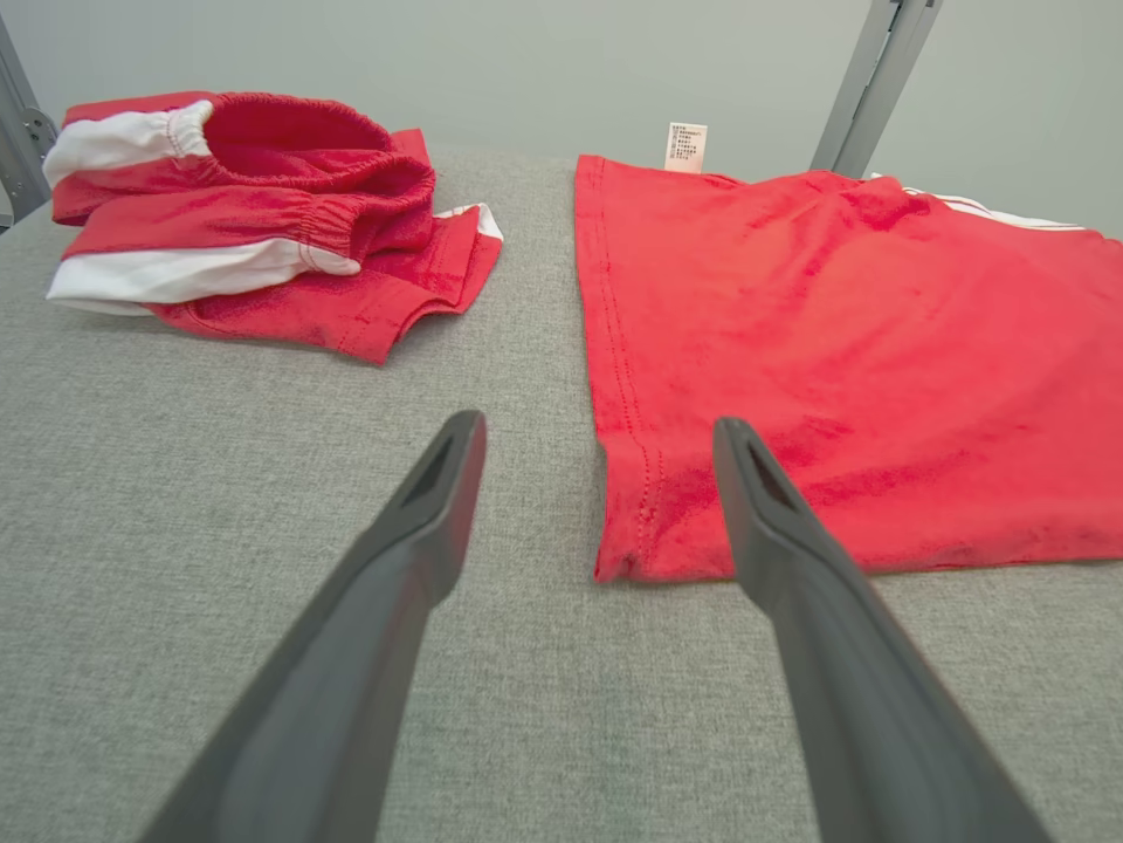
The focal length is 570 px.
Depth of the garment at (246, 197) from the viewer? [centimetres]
The garment at (246, 197) has a depth from the camera of 21.2 cm.
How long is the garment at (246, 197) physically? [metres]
The actual length of the garment at (246, 197) is close to 0.198 m.
